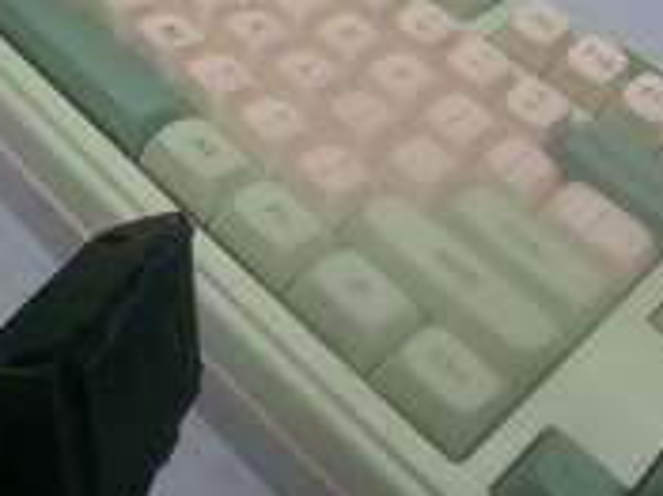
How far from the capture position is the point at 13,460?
0.071 meters

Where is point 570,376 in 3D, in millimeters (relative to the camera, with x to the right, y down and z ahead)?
(48, 26, 162)

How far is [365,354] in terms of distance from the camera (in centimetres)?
15.5

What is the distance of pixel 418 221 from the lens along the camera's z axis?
0.174 meters

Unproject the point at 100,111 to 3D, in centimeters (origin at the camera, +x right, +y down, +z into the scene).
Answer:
(-5.1, -3.0, 18.8)

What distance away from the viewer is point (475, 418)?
0.147 meters

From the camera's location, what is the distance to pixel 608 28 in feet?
1.000

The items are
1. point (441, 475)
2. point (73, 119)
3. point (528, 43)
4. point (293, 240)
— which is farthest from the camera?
point (528, 43)

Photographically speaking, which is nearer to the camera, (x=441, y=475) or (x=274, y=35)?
(x=441, y=475)

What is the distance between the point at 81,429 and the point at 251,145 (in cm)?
11.9

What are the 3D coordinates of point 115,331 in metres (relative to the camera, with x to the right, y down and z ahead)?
(-0.019, 0.008, 0.077)

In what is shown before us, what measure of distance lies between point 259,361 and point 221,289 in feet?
0.055

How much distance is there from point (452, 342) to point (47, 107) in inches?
4.13

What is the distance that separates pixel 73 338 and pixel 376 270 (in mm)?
98

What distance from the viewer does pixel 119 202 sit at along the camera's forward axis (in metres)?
0.176

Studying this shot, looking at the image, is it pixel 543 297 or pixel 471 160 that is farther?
pixel 471 160

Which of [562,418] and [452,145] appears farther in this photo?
[452,145]

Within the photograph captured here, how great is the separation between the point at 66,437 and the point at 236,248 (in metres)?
0.101

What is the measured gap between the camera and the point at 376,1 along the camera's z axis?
22.0 centimetres

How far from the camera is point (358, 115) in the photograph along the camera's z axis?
0.193 m

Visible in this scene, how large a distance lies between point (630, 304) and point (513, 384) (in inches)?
1.50

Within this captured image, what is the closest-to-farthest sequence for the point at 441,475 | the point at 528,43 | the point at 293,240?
the point at 441,475
the point at 293,240
the point at 528,43

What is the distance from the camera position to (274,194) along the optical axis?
0.174 meters
